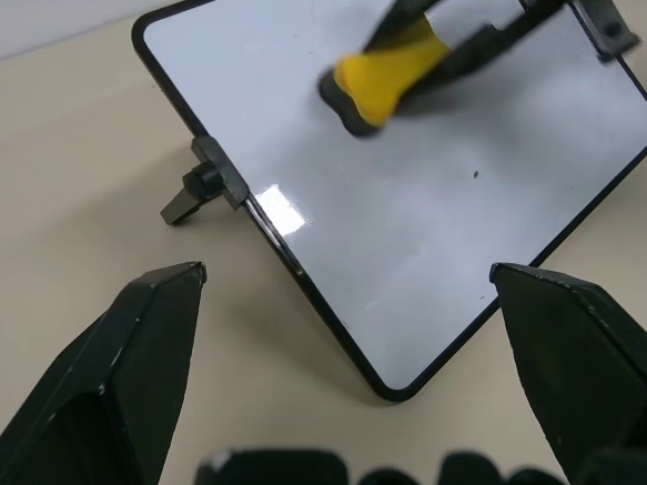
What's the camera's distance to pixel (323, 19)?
21.9 centimetres
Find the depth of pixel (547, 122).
26.1 centimetres
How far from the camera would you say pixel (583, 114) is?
27.5 centimetres
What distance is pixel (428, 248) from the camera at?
21.3 centimetres
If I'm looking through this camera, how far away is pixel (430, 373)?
19.6 centimetres
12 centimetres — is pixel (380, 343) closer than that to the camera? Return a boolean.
false
